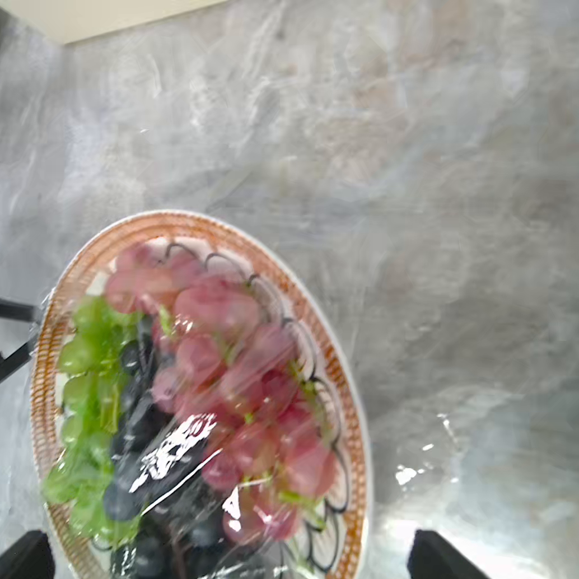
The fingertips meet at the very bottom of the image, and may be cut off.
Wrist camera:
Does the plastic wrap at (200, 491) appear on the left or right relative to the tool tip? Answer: left
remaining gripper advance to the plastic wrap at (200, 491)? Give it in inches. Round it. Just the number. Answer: 2
